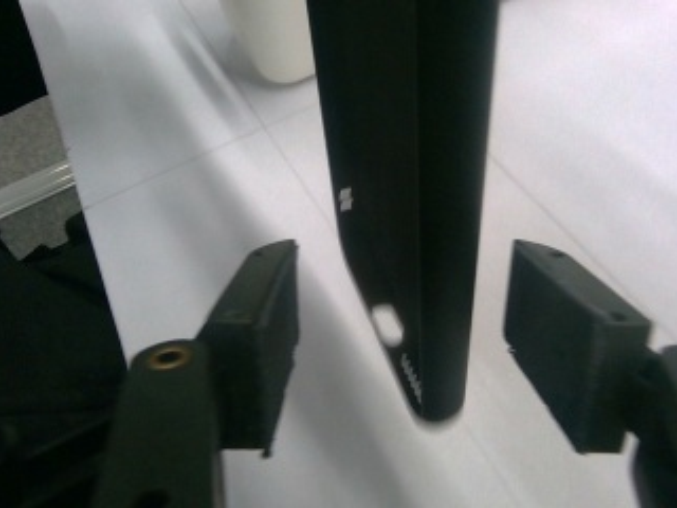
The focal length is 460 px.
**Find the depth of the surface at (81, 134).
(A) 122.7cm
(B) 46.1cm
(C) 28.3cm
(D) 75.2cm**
(C)

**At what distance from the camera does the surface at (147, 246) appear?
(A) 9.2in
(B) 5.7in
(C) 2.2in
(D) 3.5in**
(A)

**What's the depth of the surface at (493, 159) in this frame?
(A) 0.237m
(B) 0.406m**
(A)

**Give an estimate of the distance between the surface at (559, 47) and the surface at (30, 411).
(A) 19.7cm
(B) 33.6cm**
(B)

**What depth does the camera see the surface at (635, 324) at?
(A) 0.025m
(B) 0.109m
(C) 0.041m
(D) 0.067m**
(D)

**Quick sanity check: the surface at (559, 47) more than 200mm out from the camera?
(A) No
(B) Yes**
(B)

